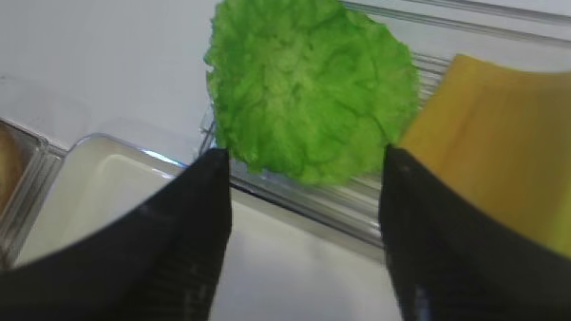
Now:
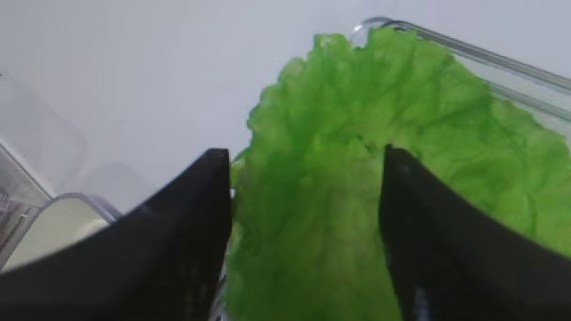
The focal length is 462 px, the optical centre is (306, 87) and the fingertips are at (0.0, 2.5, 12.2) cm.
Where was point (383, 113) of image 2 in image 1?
[285, 22]
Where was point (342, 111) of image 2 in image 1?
[261, 20]
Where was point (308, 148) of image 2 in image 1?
[245, 39]
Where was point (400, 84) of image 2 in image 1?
[292, 5]
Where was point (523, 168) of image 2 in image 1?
[368, 45]
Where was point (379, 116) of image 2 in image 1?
[283, 23]
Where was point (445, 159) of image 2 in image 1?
[325, 45]
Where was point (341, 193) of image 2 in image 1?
[269, 67]
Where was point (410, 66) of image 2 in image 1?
out of view
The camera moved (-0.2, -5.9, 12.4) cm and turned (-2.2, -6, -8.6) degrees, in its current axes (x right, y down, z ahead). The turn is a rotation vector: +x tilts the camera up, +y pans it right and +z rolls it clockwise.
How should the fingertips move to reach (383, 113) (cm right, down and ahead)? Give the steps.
Match in image 1: (285, 22)
Lens distortion: small
With the camera's turn undone = (285, 22) rotated by (2.2, 6, 8.6) degrees = (345, 5)
Disparity in y = 5 − 113 = -108 px
Pixels from centre = 5 − 87 = -82 px
Depth = (focal length × move down − pixels from centre × move ahead) / disparity = (462 × (-5.9) − (-82) × 12.4) / (-108) = (-2725.8 − (-1016.8)) / (-108) = -1709 / (-108) = 15.8 cm
Right of the camera = (x − centre x) × depth / focal length = (383 − 306) × 15.8 / 462 = 2.6 cm
Down from the camera = (y − centre y) × depth / focal length = (113 − 87) × 15.8 / 462 = 0.9 cm
From the fingertips = (right, down, depth) − fingertips = (2.6, 0.9, 15.8) − (0.0, 2.5, 12.2) = (2.6, -1.6, 3.6) cm
Would the fingertips close on that exact spot? no
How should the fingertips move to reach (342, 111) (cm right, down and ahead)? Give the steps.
Match in image 1: (261, 20)
Lens distortion: small
With the camera's turn undone = (261, 20) rotated by (2.2, 6, 8.6) degrees = (321, 0)
Disparity in y = 0 − 111 = -111 px
Pixels from centre = 0 − 87 = -87 px
Depth = (focal length × move down − pixels from centre × move ahead) / disparity = (462 × (-5.9) − (-87) × 12.4) / (-111) = (-2725.8 − (-1078.8)) / (-111) = -1647 / (-111) = 14.8 cm
Right of the camera = (x − centre x) × depth / focal length = (342 − 306) × 14.8 / 462 = 1.2 cm
Down from the camera = (y − centre y) × depth / focal length = (111 − 87) × 14.8 / 462 = 0.8 cm
From the fingertips = (right, down, depth) − fingertips = (1.2, 0.8, 14.8) − (0.0, 2.5, 12.2) = (1.2, -1.7, 2.6) cm
Would the fingertips close on that exact spot? no
